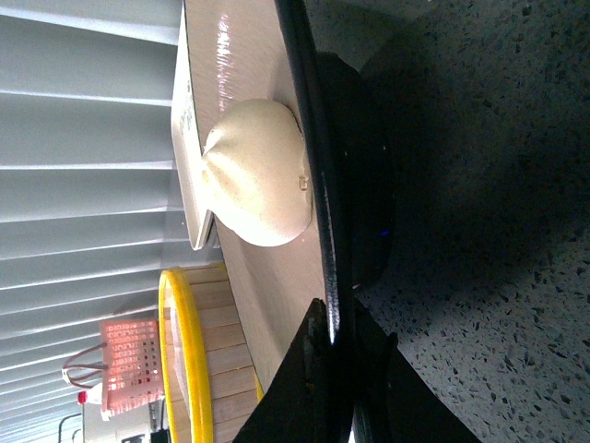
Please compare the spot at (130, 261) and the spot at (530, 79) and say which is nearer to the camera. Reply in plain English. Of the two, the spot at (130, 261) and the spot at (530, 79), the one nearest the camera is the spot at (530, 79).
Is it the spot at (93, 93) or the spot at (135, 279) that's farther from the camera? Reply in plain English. Measured from the camera, the farther of the spot at (93, 93) and the spot at (135, 279) is the spot at (135, 279).
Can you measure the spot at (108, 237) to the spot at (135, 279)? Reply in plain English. The spot at (135, 279) lies at a distance from the spot at (108, 237) of about 23.6 centimetres.
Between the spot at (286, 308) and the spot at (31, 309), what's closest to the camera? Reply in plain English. Weighing the spot at (286, 308) against the spot at (31, 309) for camera distance, the nearer is the spot at (286, 308).
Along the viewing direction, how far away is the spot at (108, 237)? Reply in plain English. The picture puts the spot at (108, 237) at a depth of 85.5 centimetres.
